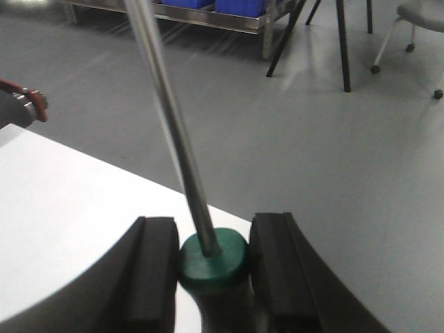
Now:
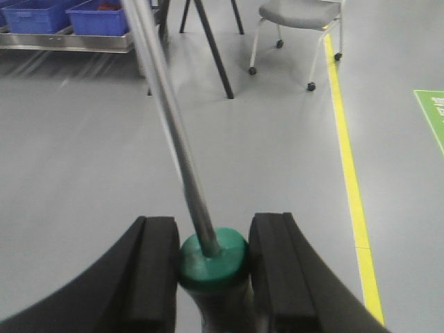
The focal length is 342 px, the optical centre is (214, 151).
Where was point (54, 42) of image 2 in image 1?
[196, 17]
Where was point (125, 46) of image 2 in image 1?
[256, 28]
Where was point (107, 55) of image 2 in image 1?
[237, 35]
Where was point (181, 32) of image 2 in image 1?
[307, 24]
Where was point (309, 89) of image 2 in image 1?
[435, 96]
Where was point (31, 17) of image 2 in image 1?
out of view
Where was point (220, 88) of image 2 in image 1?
[338, 80]
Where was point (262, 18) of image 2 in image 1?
[399, 18]
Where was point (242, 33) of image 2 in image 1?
[370, 33]
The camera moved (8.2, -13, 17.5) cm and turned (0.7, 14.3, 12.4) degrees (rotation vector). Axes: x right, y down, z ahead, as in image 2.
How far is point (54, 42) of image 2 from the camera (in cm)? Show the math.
In image 1: (196, 17)
Lens distortion: small
With the camera's turn undone = (196, 17) rotated by (-0.7, -14.3, -12.4) degrees = (78, 31)
Parallax in x = 78 - 54 = 24 px
Pixels from centre = 78 - 214 = -136 px
Depth = (focal length * move right - pixels from centre * move ahead) / parallax = (342 * 8.2 - (-136) * 17.5) / 24 = (2804.4 - (-2380)) / 24 = 5184.4 / 24 = 216.0 cm
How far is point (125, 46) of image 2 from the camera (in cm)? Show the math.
In image 1: (256, 28)
Lens distortion: small
With the camera's turn undone = (256, 28) rotated by (-0.7, -14.3, -12.4) degrees = (144, 35)
Parallax in x = 144 - 125 = 19 px
Pixels from centre = 144 - 214 = -70 px
Depth = (focal length * move right - pixels from centre * move ahead) / parallax = (342 * 8.2 - (-70) * 17.5) / 19 = (2804.4 - (-1225)) / 19 = 4029.4 / 19 = 212.1 cm
